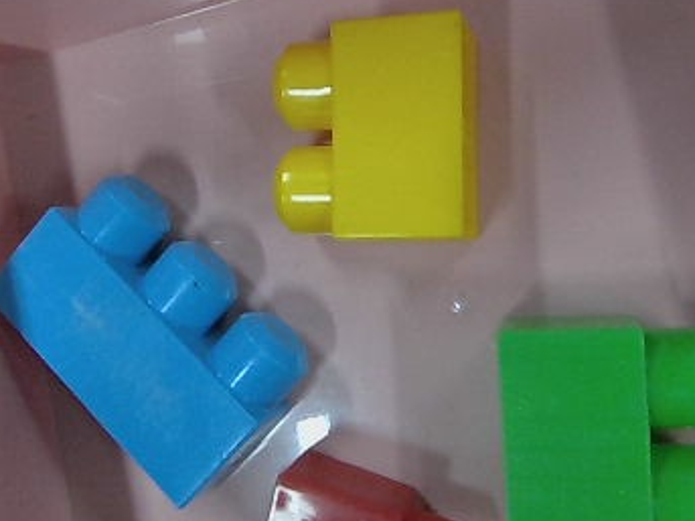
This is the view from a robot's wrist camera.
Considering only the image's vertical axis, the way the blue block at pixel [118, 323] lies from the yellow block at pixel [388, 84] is down.
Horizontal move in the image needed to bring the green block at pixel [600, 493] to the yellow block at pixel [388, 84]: left.
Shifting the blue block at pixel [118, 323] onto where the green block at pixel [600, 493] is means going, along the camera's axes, 13.5 cm to the right, 4.1 cm down and 3.7 cm back.
